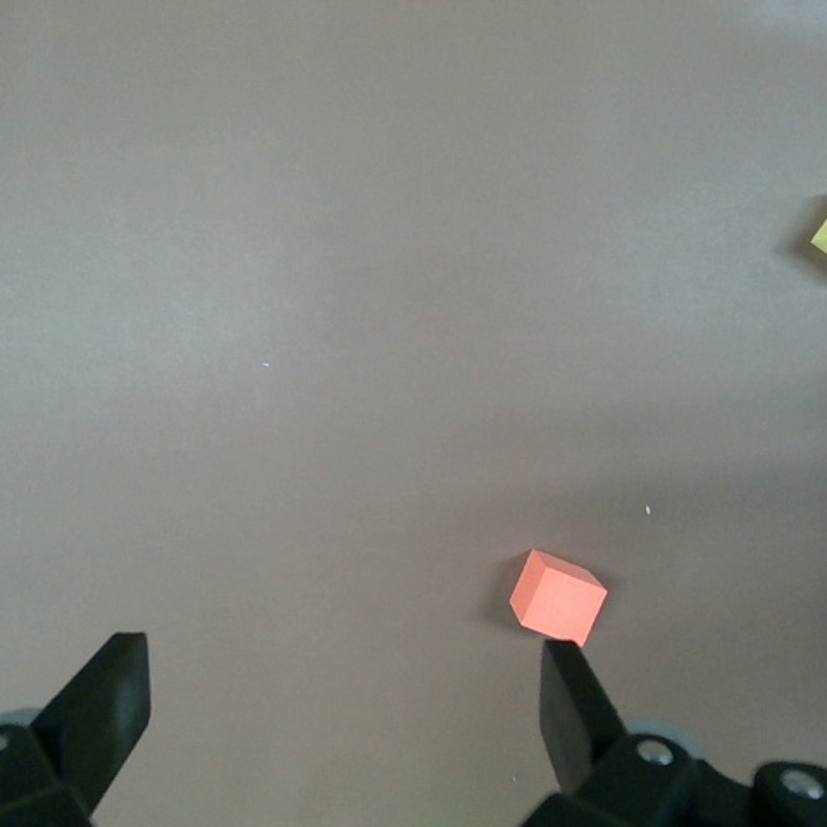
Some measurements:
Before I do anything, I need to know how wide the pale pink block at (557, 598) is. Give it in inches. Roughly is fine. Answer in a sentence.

In reality, the pale pink block at (557, 598) is 3 in wide.

